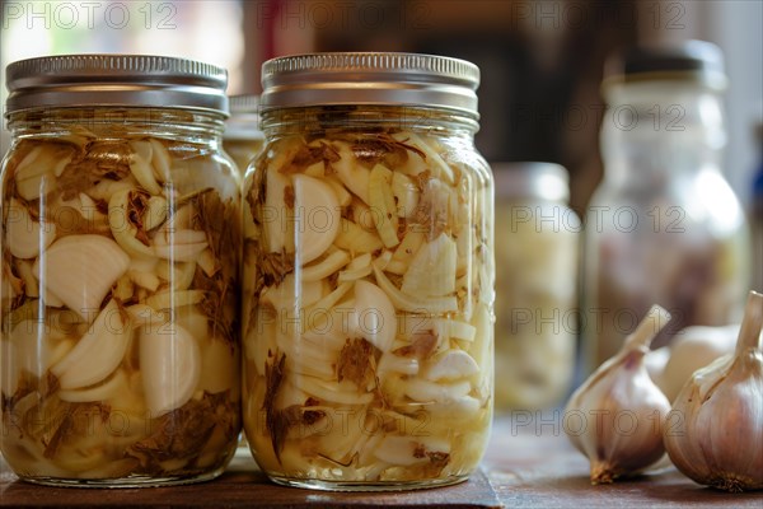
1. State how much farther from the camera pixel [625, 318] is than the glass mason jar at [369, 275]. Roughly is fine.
I'd say 0.28 metres.
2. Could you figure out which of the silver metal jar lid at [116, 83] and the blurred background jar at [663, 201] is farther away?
My answer is the blurred background jar.
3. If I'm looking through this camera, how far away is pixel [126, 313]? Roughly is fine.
That's 0.56 metres.
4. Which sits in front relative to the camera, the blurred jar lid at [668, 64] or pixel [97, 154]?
Pixel [97, 154], I think.
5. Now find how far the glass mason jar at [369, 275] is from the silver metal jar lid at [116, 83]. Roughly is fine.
I get 0.10 metres.
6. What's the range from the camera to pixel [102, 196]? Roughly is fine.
Its depth is about 0.56 metres.
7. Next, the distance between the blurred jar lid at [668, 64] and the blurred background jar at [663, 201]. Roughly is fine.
Around 0.07 metres, point to point.
